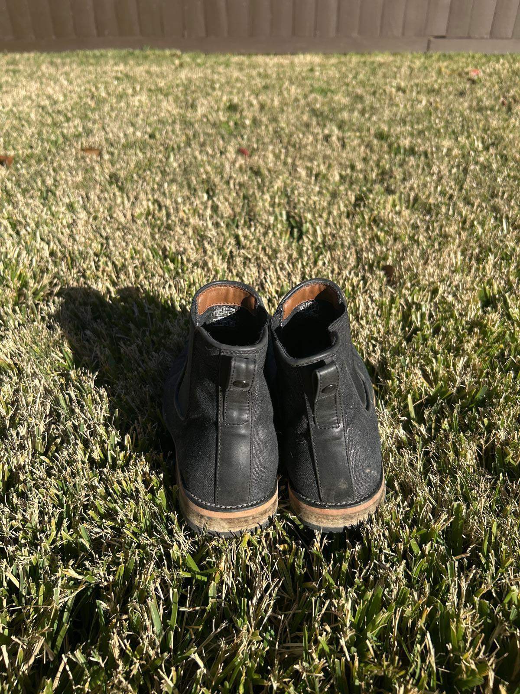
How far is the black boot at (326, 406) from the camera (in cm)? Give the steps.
Endpoints: (309, 281), (342, 529)
Physical span: about 19.6 cm
Span in pixels = sqrt((342 - 309)^2 + (529 - 281)^2) = 250 px
Focal length: about 510 px
Depth = focal length * physical span / span in pixels = 510 * 19.6 / 250 = 40.0 cm
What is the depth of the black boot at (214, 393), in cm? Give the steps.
Endpoints: (208, 283), (227, 536)
Physical span: about 19.6 cm
Span in pixels = sqrt((227 - 208)^2 + (536 - 283)^2) = 254 px
Depth = focal length * physical span / span in pixels = 510 * 19.6 / 254 = 39.4 cm
